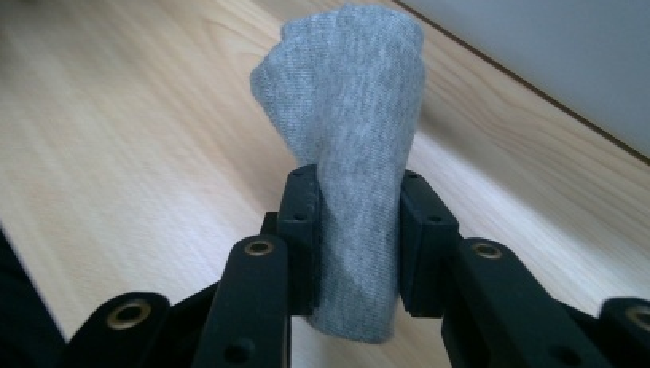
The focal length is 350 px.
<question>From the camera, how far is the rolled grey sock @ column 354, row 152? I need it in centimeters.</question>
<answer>The depth at the rolled grey sock @ column 354, row 152 is 8.0 centimetres.</answer>
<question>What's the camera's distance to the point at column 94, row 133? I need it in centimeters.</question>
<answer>The camera sees the point at column 94, row 133 at a depth of 17.1 centimetres.</answer>
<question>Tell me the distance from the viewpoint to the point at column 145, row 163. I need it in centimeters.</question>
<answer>The point at column 145, row 163 has a depth from the camera of 16.2 centimetres.</answer>
